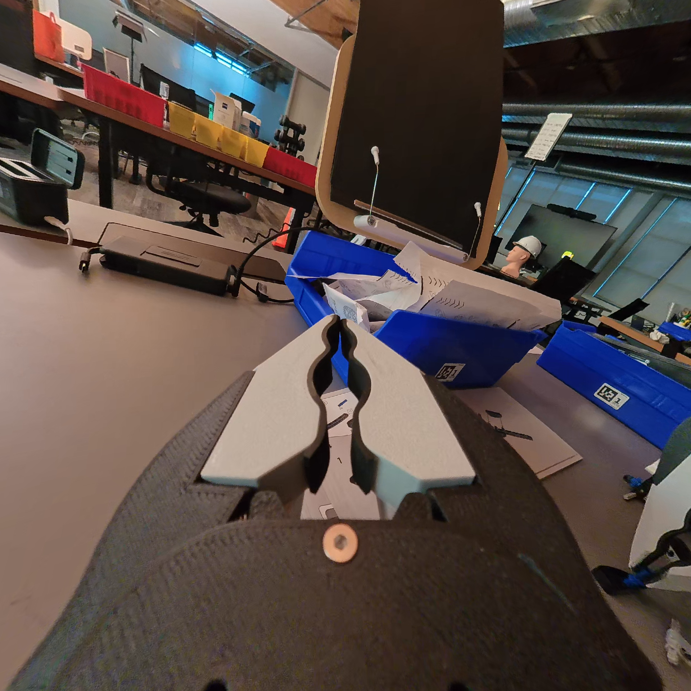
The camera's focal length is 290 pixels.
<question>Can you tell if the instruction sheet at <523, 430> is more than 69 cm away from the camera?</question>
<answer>No.</answer>
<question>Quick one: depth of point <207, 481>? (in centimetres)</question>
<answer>~6.4 cm.</answer>
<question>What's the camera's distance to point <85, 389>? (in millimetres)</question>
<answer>~189 mm.</answer>
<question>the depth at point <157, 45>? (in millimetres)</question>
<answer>~4845 mm.</answer>
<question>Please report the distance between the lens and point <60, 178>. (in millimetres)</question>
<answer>~352 mm.</answer>
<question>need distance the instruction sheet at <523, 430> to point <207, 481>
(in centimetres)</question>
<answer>~39.0 cm.</answer>
